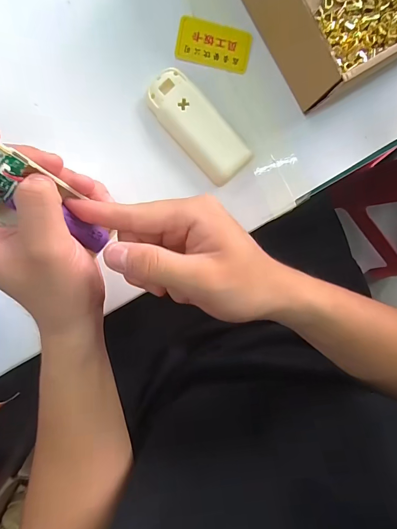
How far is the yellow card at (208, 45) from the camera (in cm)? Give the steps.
Edge pixels: (177, 36), (250, 53)
Real size ≈ 6.7 cm
Size in pixels = √((250 - 177)² + (53 - 36)²) = 75 px
Focal length ≈ 340 px
Depth = focal length · real size / size in pixels = 340 · 6.7 / 75 = 30.4 cm
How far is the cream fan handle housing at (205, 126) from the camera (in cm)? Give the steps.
Edge pixels: (156, 79), (237, 173)
Real size ≈ 11.1 cm
Size in pixels = √((237 - 156)² + (173 - 79)²) = 124 px
Depth = focal length · real size / size in pixels = 340 · 11.1 / 124 = 30.4 cm
